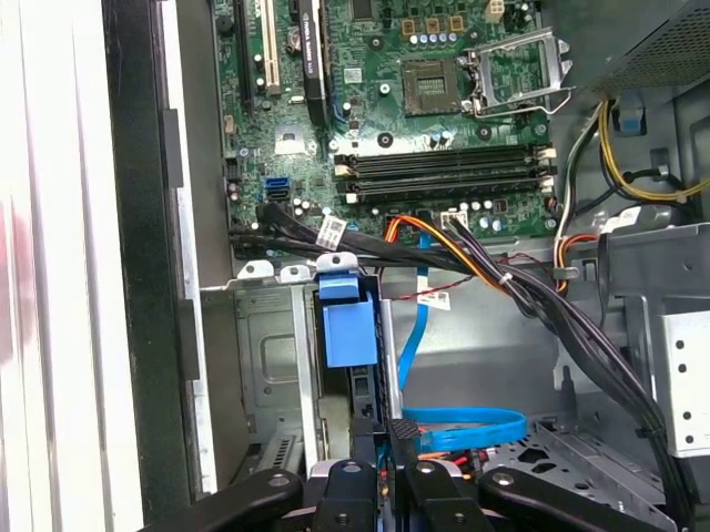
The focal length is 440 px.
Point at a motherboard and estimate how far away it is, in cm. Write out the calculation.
Location: (356, 121)
Edges: (222, 119), (546, 119)
Size in the image = 546 − 222 = 324 px
Actual size ≈ 24.3 cm
Depth = focal length × actual size ÷ size in the image = 440 × 24.3 ÷ 324 = 33.0 cm
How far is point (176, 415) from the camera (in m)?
0.167
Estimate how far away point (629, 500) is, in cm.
22.0
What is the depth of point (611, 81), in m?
0.288
